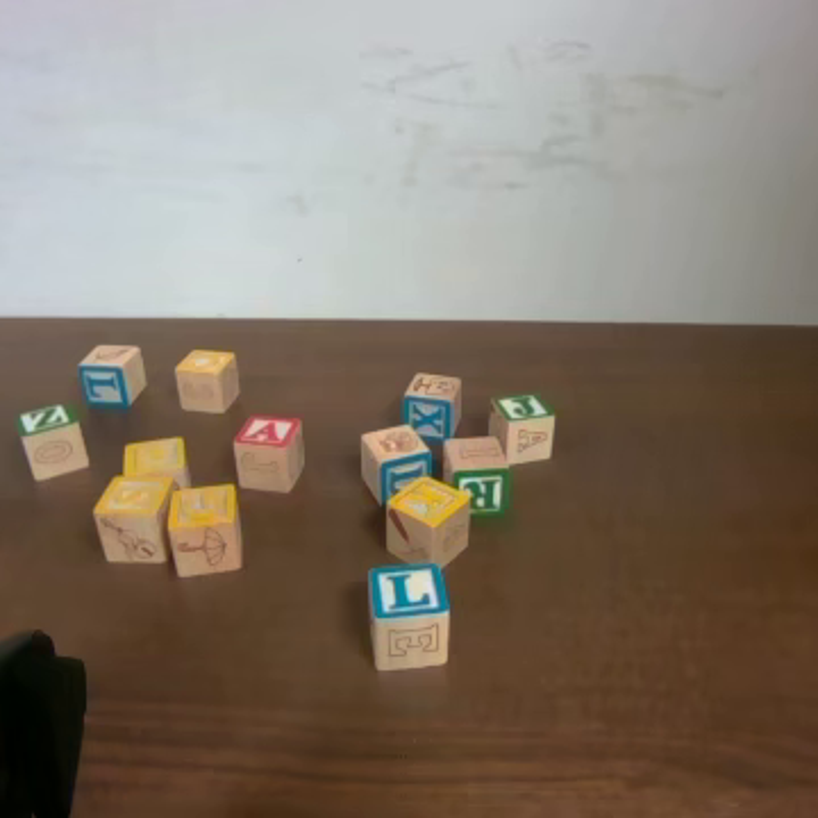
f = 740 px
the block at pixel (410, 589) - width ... 1.2 inches
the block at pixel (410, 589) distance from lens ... 12.0 inches
